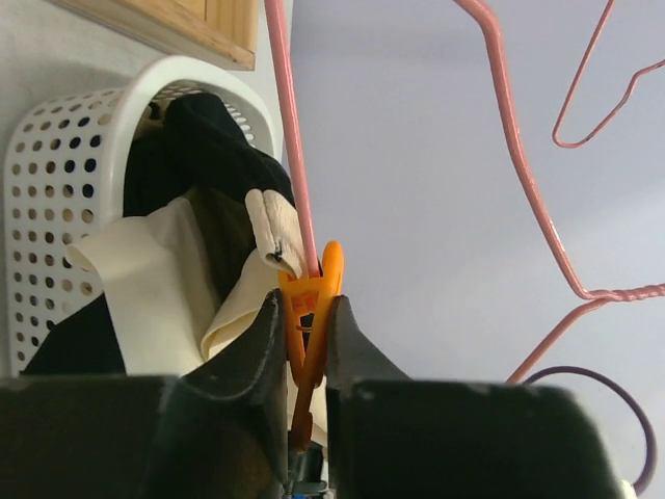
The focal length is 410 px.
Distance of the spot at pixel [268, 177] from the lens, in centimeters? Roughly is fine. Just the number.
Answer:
18
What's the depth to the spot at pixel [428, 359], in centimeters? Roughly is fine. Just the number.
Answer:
79
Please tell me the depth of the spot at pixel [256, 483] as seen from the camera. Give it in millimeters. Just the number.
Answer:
61
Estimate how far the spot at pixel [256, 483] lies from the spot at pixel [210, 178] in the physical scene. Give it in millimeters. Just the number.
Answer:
159
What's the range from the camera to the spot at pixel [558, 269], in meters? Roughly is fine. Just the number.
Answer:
0.72
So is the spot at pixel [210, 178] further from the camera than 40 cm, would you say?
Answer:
No
